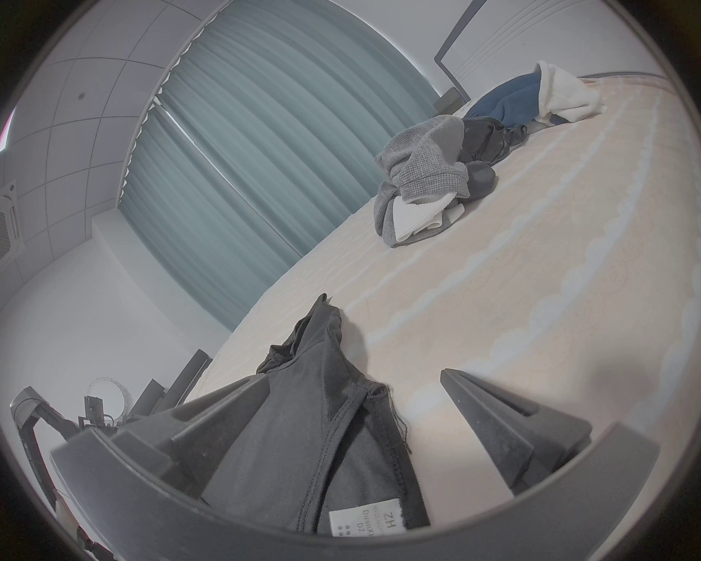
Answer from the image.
the surface at <301, 342> ↔ the surface at <328, 211> distance - 1376 millimeters.
the surface at <219, 240> depth - 1623 millimeters.
the surface at <454, 345> camera range - 108 millimeters.
deeper of the surface at <301, 342> and the surface at <318, 132> - The surface at <318, 132>.
the surface at <328, 211> distance from viewpoint - 1467 millimeters.
